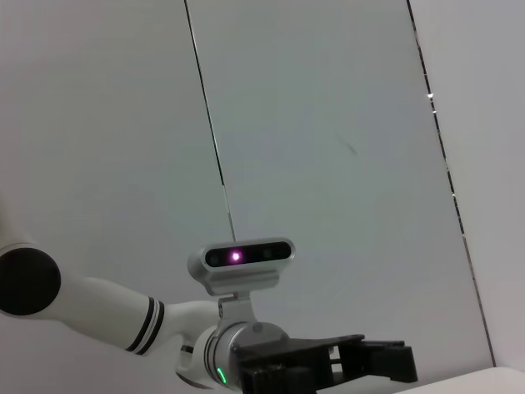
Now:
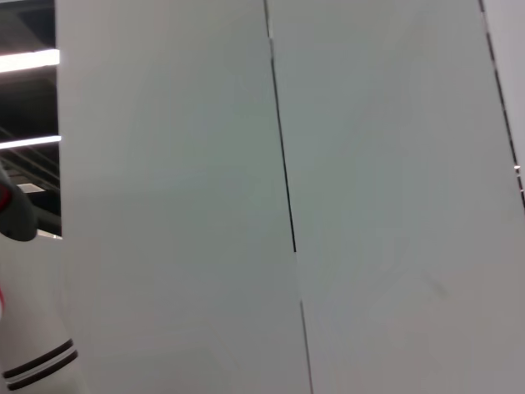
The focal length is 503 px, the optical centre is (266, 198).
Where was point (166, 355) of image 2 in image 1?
[83, 231]
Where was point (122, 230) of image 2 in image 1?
[19, 106]
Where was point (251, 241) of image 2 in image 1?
[164, 112]
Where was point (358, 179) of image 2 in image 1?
[268, 46]
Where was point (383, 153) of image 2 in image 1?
[291, 19]
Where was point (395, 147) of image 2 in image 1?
[302, 13]
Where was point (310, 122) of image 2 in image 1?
out of view
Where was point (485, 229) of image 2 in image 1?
[387, 90]
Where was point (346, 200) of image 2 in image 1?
[257, 68]
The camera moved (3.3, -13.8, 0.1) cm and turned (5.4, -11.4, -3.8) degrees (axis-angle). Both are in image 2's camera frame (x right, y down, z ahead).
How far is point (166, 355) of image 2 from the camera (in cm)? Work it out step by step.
In image 1: (83, 231)
Lens distortion: small
Without the rotation = (83, 231) rotated by (-5.4, 11.4, 3.8) degrees = (186, 268)
Parallax in y = 268 - 355 = -87 px
Pixels from centre = 268 - 198 = 70 px
Depth = (focal length * move down - pixels from centre * move ahead) / parallax = (503 * (-13.8) - 70 * 0.1) / (-87) = (-6941.4 - 7) / (-87) = -6948.4 / (-87) = 79.9 cm
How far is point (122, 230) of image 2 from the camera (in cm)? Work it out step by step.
In image 1: (19, 106)
Lens distortion: small
Without the rotation = (19, 106) rotated by (-5.4, 11.4, 3.8) degrees = (140, 148)
Parallax in y = 148 - 230 = -82 px
Pixels from centre = 148 - 198 = -50 px
Depth = (focal length * move down - pixels from centre * move ahead) / parallax = (503 * (-13.8) - (-50) * 0.1) / (-82) = (-6941.4 - (-5)) / (-82) = -6936.4 / (-82) = 84.6 cm
